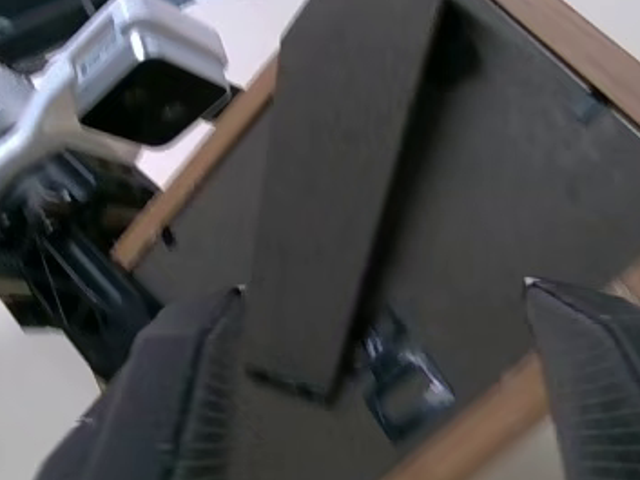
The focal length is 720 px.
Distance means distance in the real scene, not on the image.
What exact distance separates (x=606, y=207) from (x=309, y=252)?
0.068 metres

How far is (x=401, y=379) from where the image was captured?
0.161m

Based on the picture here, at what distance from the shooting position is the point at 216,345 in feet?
0.259

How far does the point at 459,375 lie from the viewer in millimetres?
153

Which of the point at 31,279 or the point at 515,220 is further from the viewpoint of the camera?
the point at 31,279

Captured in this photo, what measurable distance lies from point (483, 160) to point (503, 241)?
0.019 metres

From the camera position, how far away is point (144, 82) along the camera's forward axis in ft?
0.772

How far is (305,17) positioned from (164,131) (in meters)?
0.100

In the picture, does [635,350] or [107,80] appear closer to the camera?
[635,350]

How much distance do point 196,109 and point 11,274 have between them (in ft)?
0.278

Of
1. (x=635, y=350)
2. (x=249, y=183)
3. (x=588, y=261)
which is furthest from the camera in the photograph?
(x=249, y=183)

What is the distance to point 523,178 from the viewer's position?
0.151 m

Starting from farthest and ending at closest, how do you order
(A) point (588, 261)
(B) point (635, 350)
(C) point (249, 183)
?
(C) point (249, 183) > (A) point (588, 261) > (B) point (635, 350)

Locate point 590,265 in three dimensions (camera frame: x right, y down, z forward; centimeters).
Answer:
(5.2, 0.5, 13.8)

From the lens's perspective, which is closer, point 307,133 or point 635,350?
point 635,350

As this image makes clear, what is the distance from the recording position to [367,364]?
167 millimetres

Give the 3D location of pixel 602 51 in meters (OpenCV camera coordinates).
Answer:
(0.057, -0.038, 0.145)

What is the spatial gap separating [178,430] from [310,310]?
10.6cm

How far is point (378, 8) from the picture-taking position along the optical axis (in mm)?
168

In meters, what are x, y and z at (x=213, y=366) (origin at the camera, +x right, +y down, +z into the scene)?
(-0.011, 0.014, 0.076)

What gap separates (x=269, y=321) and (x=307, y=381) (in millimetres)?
18

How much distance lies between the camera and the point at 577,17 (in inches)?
5.90

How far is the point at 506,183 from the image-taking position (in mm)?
154
